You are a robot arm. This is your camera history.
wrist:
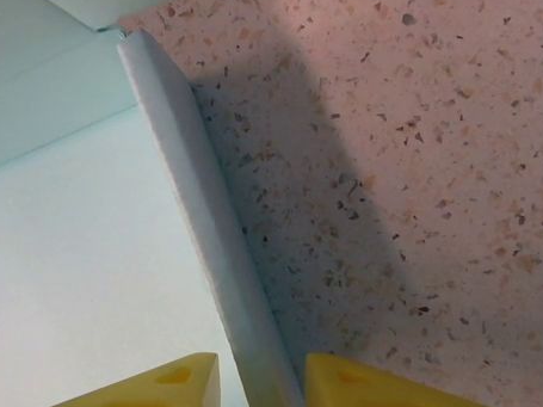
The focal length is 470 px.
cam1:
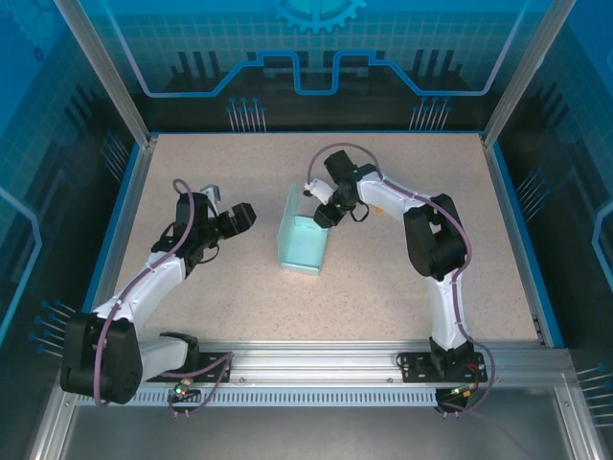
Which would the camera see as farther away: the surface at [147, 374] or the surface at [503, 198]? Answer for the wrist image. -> surface at [503, 198]
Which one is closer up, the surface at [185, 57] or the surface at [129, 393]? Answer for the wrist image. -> surface at [129, 393]
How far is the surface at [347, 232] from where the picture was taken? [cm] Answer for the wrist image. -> 12.8
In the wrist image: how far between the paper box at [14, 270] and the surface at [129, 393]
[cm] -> 9.0
